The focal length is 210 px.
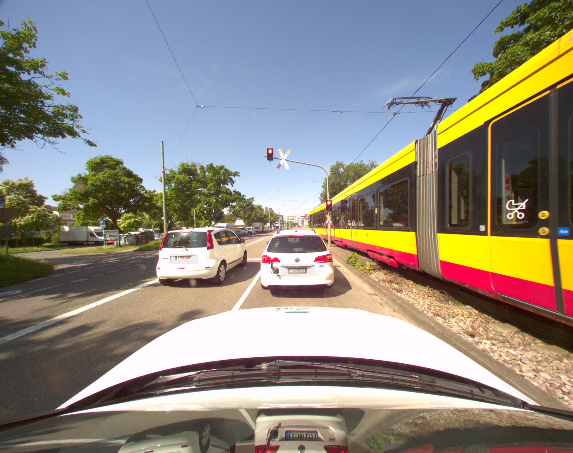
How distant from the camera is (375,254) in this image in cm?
734

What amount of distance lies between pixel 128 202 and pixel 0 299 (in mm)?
25397

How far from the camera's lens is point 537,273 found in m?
2.43

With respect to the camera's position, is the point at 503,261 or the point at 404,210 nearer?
the point at 503,261

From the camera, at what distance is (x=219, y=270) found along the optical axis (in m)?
5.72

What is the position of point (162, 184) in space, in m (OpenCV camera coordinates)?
(-14.18, -4.44, 23.70)

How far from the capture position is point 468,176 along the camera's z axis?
3.37 m

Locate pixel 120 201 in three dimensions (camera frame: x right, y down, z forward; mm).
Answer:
(-20483, -2805, 25780)

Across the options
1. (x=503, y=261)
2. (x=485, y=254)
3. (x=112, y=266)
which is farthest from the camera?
(x=112, y=266)

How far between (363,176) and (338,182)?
48.5 metres

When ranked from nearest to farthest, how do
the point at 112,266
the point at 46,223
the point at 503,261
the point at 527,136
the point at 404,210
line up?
1. the point at 527,136
2. the point at 503,261
3. the point at 404,210
4. the point at 112,266
5. the point at 46,223

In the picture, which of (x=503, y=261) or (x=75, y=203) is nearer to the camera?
(x=503, y=261)

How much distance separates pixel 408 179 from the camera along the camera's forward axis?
5.08 m

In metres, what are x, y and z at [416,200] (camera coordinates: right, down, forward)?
(2.97, -0.58, 5.04)

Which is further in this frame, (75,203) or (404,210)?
(75,203)

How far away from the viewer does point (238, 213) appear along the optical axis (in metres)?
47.2

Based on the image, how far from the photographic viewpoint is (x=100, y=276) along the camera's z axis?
7.75 m

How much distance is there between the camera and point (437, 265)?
13.6ft

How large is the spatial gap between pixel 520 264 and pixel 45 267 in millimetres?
15360

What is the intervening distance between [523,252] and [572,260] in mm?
458

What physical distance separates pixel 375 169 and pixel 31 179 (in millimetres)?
46477

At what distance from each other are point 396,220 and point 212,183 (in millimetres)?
30657

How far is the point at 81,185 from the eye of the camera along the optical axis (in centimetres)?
2086
